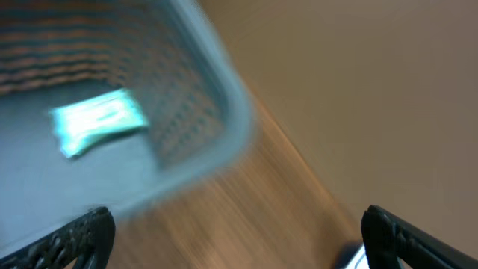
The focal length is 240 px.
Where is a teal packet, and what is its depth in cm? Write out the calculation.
Pixel: (92, 119)
Edges: (88, 99), (105, 138)
Apparent size = √((105 - 88)² + (138 - 99)²) = 43 px
True size ≈ 7.3 cm
Distance from the camera = focal length · true size / apparent size = 240 · 7.3 / 43 = 40.7 cm
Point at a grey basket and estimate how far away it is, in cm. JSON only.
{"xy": [85, 48], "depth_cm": 37.3}
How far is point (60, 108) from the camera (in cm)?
38.6
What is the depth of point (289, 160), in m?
0.636
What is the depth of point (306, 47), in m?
0.519
